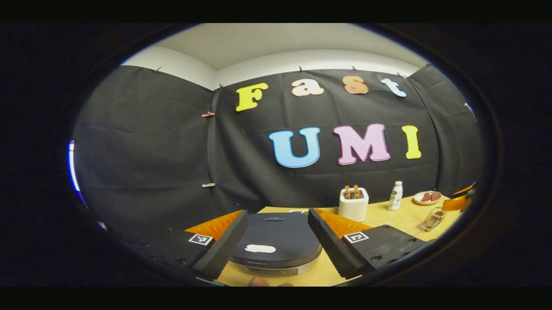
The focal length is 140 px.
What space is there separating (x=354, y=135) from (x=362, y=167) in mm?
238

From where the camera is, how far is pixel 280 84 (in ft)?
3.10

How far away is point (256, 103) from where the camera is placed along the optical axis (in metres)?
0.97

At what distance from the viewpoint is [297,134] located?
2.921 feet

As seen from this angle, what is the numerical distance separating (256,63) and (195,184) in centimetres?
144.6

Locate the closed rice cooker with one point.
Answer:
(276, 245)

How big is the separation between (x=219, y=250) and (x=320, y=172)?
2.744 ft

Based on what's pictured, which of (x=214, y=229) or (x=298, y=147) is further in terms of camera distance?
(x=298, y=147)

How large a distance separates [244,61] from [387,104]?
1559 mm

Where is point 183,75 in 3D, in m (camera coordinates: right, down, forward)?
(-0.948, -0.938, 0.913)

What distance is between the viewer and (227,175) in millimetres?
1008

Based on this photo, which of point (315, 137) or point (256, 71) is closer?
point (315, 137)

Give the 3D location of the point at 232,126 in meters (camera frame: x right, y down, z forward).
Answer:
(-0.343, -0.274, 1.016)

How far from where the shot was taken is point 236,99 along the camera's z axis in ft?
3.44

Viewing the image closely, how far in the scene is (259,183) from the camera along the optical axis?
91.6 cm

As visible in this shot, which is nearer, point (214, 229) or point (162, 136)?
point (214, 229)

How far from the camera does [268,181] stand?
2.992ft

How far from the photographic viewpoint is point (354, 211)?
49.6 centimetres
